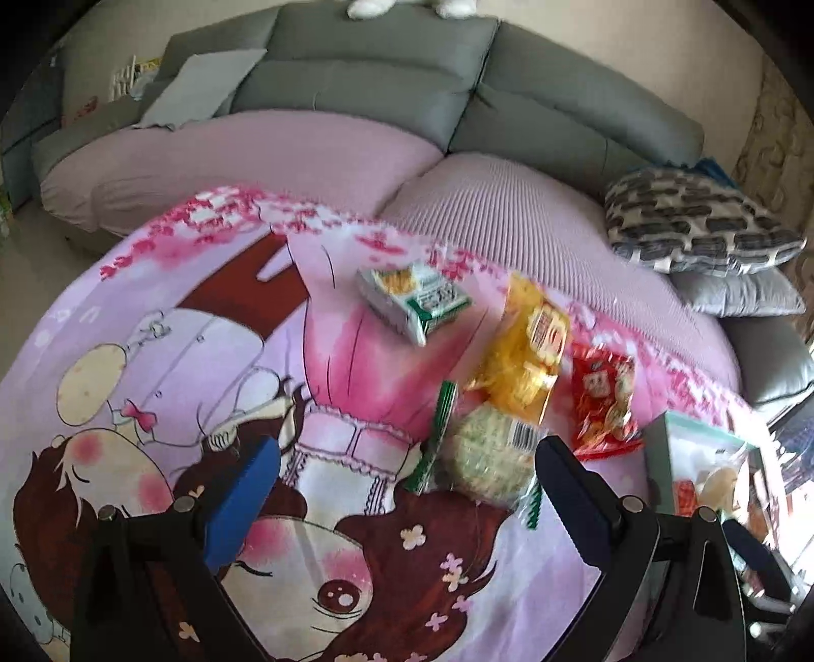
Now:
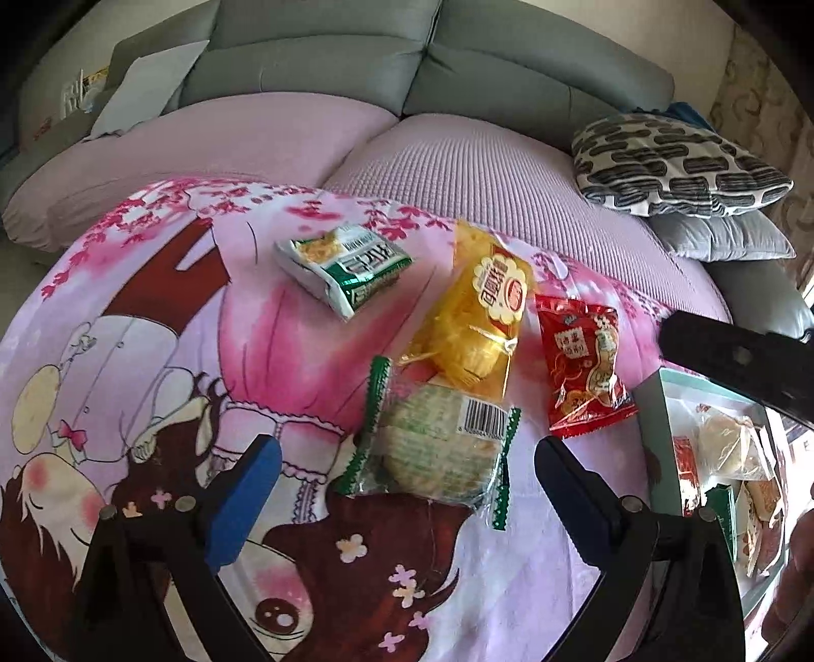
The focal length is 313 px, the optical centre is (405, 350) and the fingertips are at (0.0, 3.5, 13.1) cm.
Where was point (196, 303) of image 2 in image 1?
[280, 313]
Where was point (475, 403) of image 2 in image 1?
[521, 425]
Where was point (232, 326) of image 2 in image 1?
[316, 339]
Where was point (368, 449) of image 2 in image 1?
[434, 455]
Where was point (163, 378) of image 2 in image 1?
[247, 376]
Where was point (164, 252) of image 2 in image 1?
[241, 259]
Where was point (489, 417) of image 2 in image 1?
[531, 437]
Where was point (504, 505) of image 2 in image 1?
[537, 509]
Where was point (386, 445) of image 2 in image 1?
[453, 451]
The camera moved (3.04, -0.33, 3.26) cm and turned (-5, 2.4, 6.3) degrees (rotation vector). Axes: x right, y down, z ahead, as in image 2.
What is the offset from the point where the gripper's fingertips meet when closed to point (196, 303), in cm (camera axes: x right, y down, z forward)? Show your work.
In image 1: (280, 313)
Lens distortion: too large to triangulate
Estimated depth ≈ 15.5 cm
Right of the camera ≈ -12.5 cm
Down from the camera ≈ -2.8 cm
From the fingertips = (right, down, depth) - fingertips = (-12.5, -2.8, 15.5) - (0.0, 3.5, 13.1) = (-12.5, -6.3, 2.4) cm
Is that point where the fingertips would close? no
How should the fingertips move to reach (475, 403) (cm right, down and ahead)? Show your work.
In image 1: (521, 425)
Lens distortion: too large to triangulate
Estimated depth ≈ 13.5 cm
Right of the camera = (x - centre x) · depth / focal length = (475 - 405) · 13.5 / 313 = 3.0 cm
Down from the camera = (y - centre y) · depth / focal length = (403 - 350) · 13.5 / 313 = 2.3 cm
From the fingertips = (right, down, depth) - fingertips = (3.0, 2.3, 13.5) - (0.0, 3.5, 13.1) = (3.0, -1.2, 0.4) cm
Is that point where the fingertips would close? maybe
